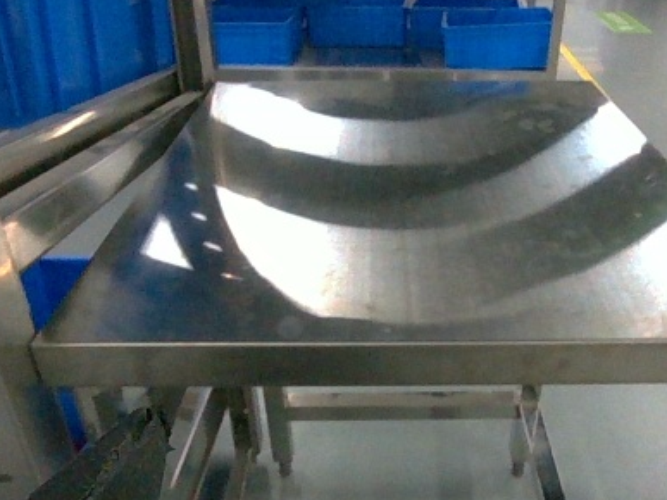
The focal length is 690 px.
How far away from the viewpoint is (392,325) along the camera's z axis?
0.478m

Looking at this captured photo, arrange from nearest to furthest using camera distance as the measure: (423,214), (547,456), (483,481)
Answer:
(423,214) → (547,456) → (483,481)

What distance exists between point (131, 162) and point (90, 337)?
0.284 meters

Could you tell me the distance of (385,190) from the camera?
2.240 feet

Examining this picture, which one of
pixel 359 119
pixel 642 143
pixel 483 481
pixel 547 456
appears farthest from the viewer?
pixel 483 481

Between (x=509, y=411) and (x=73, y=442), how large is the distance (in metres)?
0.907

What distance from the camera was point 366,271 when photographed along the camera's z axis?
1.794 feet

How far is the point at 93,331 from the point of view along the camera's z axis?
0.482 meters

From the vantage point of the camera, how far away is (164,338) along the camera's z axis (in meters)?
0.472

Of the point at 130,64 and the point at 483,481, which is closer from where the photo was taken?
the point at 130,64

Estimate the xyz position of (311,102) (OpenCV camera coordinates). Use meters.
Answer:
(-0.029, -0.197, 0.939)

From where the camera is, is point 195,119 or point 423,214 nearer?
point 423,214

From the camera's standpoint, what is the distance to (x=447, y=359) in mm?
460

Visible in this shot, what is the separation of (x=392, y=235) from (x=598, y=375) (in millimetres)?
214

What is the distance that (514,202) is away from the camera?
25.37 inches

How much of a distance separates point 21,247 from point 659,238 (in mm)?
493

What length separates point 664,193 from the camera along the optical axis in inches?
25.51

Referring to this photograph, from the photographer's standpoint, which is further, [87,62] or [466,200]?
[87,62]

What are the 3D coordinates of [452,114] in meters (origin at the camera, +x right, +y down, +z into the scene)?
(0.152, -0.172, 0.881)

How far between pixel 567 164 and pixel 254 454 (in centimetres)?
92.5

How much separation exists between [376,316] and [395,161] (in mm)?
303

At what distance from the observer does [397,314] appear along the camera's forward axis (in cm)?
48.9

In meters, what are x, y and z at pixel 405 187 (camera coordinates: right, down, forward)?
(0.073, -0.062, 0.690)
